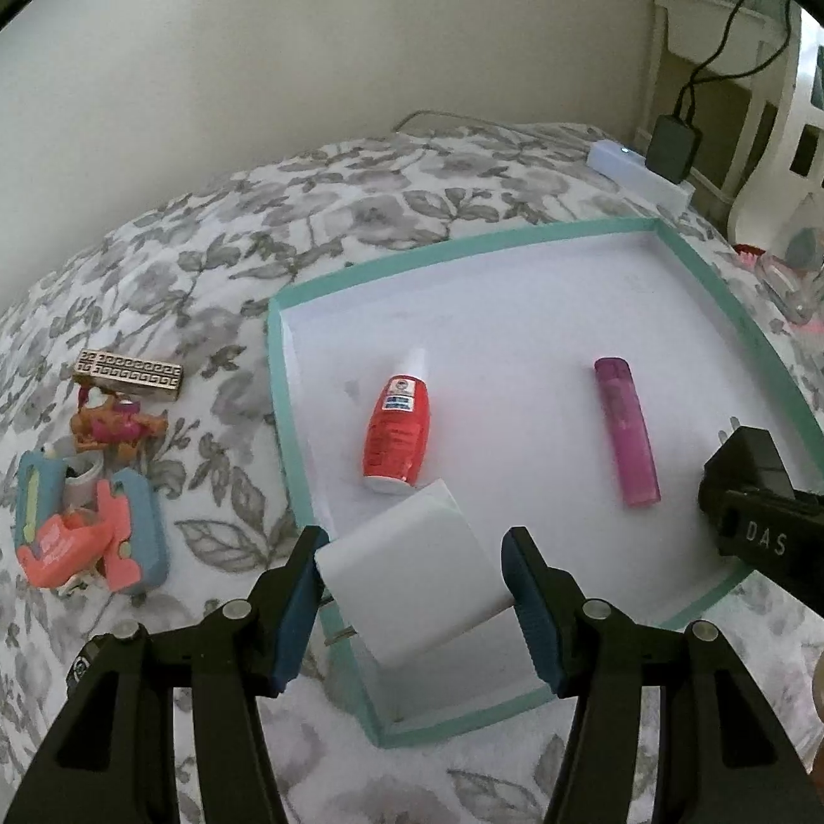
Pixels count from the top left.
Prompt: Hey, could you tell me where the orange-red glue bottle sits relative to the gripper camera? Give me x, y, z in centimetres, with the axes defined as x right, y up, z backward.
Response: (-0.6, 0.3, -17.1)

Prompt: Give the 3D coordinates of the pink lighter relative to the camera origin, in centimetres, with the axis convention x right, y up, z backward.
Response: (10.6, 0.4, -17.2)

